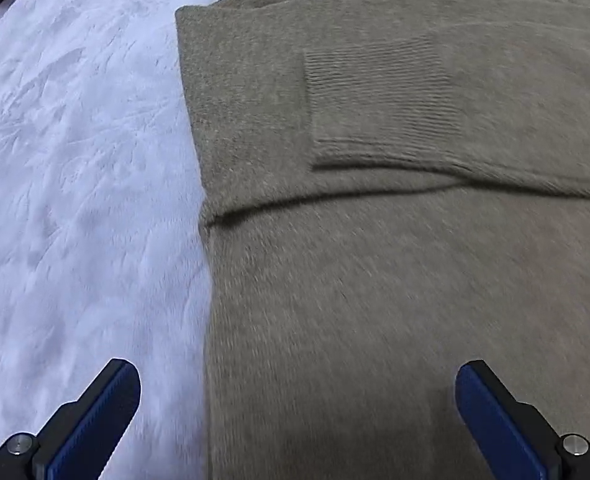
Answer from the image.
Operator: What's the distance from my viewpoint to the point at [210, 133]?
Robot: 200 millimetres
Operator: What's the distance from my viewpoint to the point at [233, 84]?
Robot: 209 millimetres
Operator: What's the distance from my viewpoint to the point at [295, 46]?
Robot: 209 millimetres
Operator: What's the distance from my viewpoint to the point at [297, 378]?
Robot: 154 millimetres
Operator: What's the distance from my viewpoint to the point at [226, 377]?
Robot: 159 millimetres
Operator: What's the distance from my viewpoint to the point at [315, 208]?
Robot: 178 millimetres
